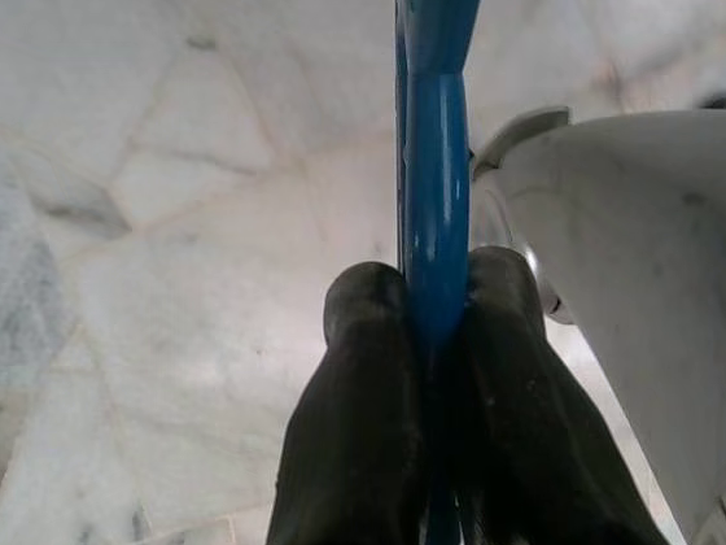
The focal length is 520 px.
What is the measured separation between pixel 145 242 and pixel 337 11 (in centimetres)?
34.3

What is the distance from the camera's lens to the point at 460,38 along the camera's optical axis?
0.230 feet

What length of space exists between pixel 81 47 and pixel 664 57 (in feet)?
2.10

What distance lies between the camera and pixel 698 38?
0.53 metres

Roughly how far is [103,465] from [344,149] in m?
0.51

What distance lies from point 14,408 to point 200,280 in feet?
0.99

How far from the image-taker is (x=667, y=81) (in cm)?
54.1

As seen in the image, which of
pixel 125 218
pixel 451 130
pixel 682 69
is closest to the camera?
pixel 451 130

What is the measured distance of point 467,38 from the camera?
0.235 ft

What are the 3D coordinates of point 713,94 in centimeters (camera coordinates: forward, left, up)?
(54.0, -38.1, 19.4)

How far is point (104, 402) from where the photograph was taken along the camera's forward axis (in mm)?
666

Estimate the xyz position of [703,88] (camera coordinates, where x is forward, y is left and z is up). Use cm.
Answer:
(54.1, -37.0, 20.0)

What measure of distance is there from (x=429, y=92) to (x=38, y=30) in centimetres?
67.3

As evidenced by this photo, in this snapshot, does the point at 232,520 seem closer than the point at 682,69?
No

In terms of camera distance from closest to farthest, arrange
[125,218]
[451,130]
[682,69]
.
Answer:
[451,130] < [682,69] < [125,218]

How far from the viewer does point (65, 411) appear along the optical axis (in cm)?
67.2

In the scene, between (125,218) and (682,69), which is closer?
(682,69)

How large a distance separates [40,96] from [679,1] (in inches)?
27.98

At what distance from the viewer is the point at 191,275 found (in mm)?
626

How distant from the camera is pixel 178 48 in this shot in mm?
568

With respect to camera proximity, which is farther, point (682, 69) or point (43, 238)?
point (43, 238)

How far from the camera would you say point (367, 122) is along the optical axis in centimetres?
56.8

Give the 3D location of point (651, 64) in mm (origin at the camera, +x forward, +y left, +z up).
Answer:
(539, -311, 224)
